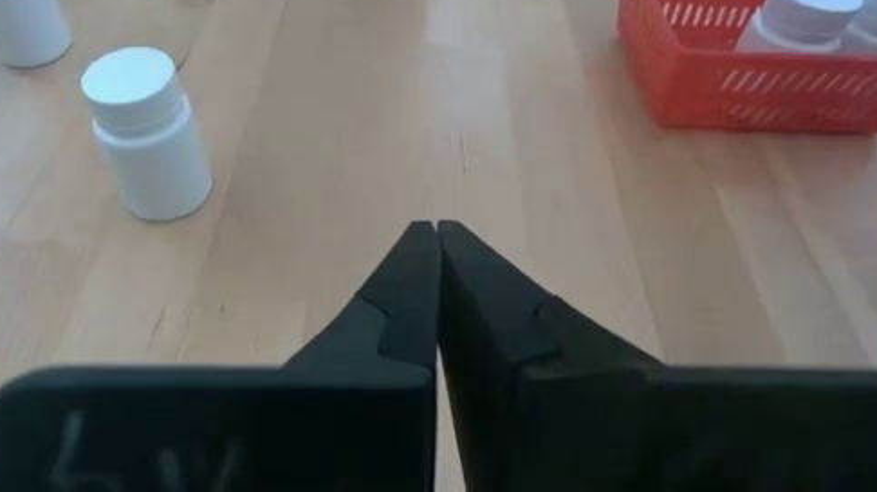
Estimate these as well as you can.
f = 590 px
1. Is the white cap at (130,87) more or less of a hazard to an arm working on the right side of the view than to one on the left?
less
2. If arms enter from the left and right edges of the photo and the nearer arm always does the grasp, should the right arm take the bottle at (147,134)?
no
